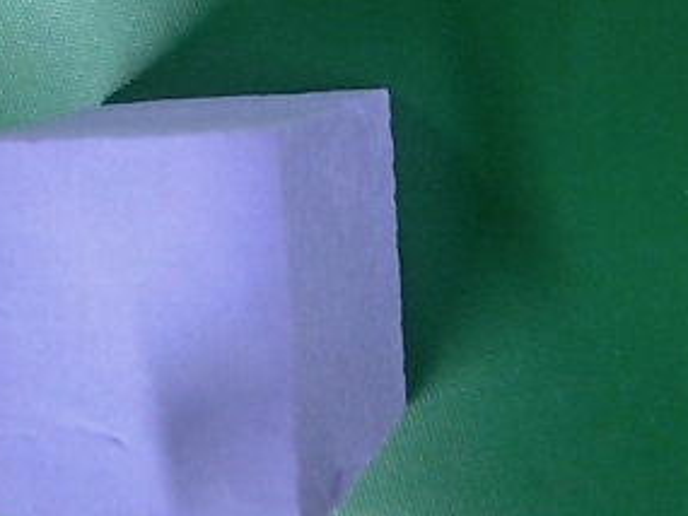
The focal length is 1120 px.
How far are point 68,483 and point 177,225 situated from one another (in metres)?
0.041

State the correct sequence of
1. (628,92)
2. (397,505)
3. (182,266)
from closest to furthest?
(182,266) → (628,92) → (397,505)

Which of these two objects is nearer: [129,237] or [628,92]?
[129,237]

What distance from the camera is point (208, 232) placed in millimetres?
138

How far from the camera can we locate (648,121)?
0.629 ft

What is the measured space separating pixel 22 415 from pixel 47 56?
0.091 meters

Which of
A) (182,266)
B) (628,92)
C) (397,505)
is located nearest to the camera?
(182,266)

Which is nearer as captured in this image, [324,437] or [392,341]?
[324,437]

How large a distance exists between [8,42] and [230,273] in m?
0.107

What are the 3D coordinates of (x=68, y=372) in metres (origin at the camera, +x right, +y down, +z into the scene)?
(-0.037, 0.015, 0.149)

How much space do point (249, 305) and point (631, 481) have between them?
0.307 feet

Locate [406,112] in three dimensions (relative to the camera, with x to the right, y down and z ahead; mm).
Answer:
(11, -27, 202)

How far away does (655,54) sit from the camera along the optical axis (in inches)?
7.44

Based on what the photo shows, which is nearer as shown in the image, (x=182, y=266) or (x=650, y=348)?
(x=182, y=266)

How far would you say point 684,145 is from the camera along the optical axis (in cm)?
19.1

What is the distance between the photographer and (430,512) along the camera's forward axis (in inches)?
8.39

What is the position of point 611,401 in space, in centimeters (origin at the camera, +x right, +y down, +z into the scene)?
(4.6, 2.5, 20.0)

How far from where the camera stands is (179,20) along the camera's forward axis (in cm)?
21.0

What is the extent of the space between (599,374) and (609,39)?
5.8 centimetres

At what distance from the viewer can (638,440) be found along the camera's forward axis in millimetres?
200

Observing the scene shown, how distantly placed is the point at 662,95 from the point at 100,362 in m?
0.104

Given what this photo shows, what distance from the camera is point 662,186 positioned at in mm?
193

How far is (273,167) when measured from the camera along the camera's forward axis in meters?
0.134
